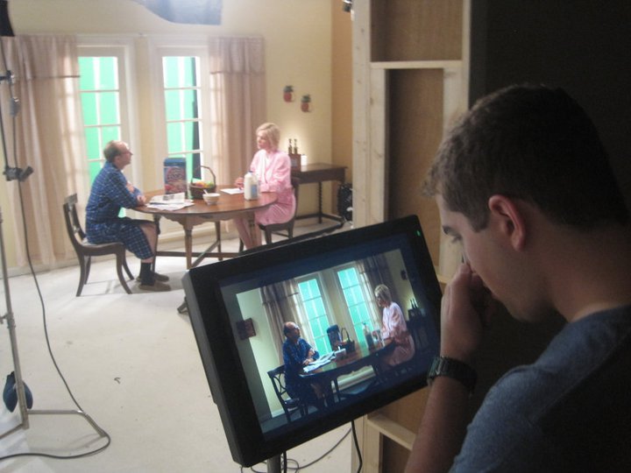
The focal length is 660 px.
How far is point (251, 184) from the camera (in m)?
5.445
